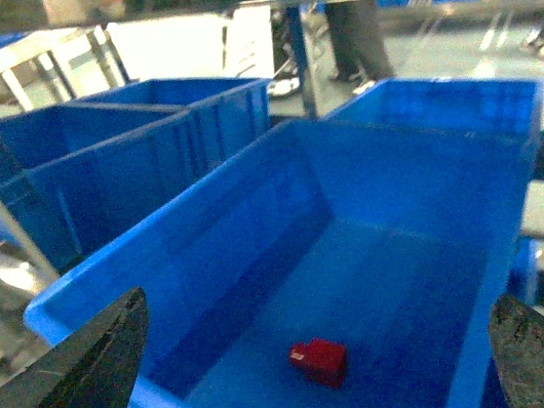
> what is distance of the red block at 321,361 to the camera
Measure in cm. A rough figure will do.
Approx. 41 cm.
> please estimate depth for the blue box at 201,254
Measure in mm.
Approx. 485 mm.
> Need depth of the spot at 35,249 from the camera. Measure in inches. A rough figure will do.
Approx. 19 in.
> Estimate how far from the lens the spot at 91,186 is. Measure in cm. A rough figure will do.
Approx. 68 cm.
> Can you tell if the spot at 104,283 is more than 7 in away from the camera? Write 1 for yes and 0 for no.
1
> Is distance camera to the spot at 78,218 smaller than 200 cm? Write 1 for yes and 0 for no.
1
